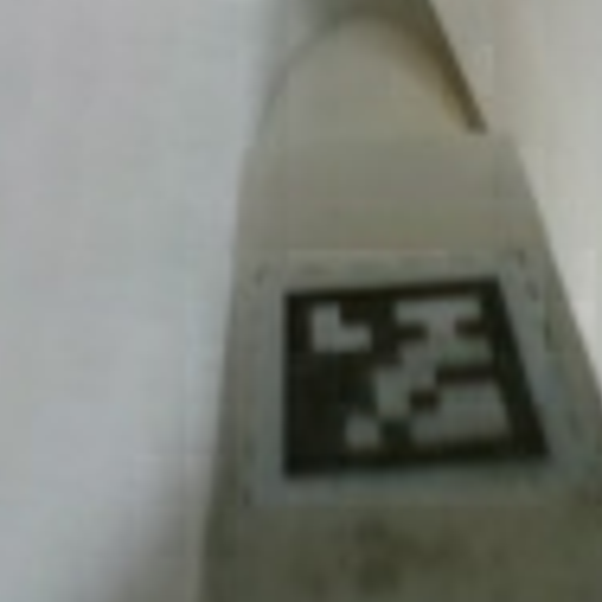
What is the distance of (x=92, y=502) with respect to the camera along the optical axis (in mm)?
157

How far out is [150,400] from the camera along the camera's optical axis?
15.3 centimetres

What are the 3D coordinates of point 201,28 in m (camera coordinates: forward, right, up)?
(0.141, -0.014, 0.021)

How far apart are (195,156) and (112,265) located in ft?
0.05

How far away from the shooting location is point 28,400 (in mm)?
153

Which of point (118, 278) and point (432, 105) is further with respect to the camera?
point (118, 278)

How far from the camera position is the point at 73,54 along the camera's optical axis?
0.466 feet

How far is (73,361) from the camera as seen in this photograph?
5.97 inches

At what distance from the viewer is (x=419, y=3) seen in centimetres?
13.9

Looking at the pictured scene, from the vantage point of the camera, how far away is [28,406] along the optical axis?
15.3cm

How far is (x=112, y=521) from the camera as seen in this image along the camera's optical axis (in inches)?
6.19

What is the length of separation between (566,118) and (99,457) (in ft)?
0.25

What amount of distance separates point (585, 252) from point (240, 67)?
50 mm

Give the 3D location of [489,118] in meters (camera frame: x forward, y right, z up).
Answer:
(0.116, 0.022, 0.012)

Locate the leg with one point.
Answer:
[413,381]

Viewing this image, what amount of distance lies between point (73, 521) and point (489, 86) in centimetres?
7.7
